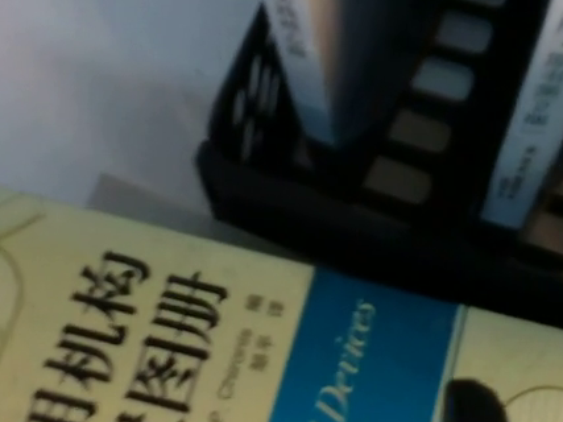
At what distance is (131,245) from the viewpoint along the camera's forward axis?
8.99 inches

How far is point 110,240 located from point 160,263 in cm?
1.6

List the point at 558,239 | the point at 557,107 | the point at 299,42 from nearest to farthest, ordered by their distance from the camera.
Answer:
the point at 557,107 → the point at 299,42 → the point at 558,239

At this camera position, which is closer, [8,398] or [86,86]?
[8,398]

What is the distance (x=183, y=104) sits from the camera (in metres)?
0.346

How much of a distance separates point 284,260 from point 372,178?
107mm

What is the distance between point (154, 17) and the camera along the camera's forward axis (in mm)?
360

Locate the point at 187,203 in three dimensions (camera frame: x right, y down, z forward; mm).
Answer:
(-39, -3, 332)

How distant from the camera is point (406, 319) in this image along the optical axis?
0.220 m

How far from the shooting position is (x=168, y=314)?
222mm

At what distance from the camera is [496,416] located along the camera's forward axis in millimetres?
99

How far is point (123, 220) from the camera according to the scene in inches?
9.09

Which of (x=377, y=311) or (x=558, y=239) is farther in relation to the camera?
(x=558, y=239)

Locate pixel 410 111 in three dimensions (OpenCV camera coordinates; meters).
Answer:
(0.054, -0.042, 0.331)

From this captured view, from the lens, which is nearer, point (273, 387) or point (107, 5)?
point (273, 387)

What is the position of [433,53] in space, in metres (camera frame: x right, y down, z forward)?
(0.064, -0.067, 0.338)

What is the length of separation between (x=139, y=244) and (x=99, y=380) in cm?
3.9

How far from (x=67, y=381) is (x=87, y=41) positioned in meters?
0.186

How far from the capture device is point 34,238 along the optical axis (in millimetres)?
230

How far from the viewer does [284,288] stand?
0.733 ft

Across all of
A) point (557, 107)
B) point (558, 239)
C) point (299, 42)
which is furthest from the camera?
point (558, 239)

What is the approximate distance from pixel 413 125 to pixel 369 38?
0.082 meters
